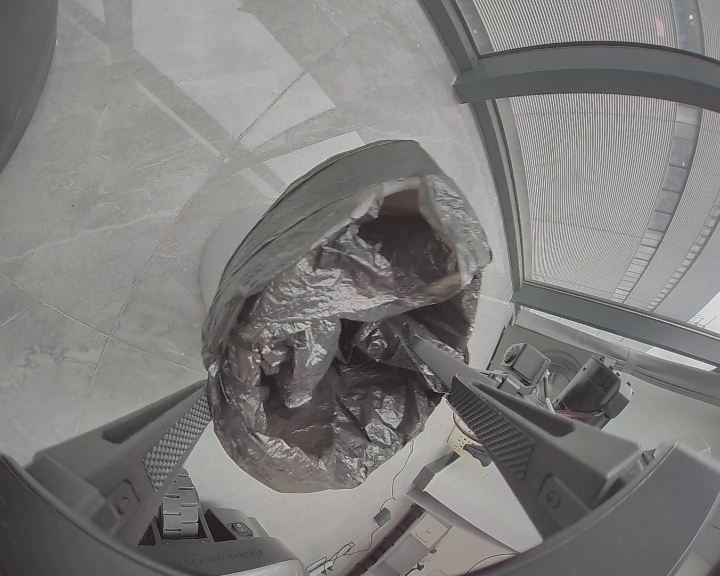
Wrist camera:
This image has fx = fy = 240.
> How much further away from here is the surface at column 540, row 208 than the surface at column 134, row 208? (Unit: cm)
75.3cm
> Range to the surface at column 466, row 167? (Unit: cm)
65.9cm
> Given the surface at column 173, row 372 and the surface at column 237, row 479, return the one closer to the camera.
the surface at column 173, row 372
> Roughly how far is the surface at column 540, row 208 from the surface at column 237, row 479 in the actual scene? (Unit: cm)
140.2cm
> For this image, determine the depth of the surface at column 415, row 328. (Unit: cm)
23.0cm
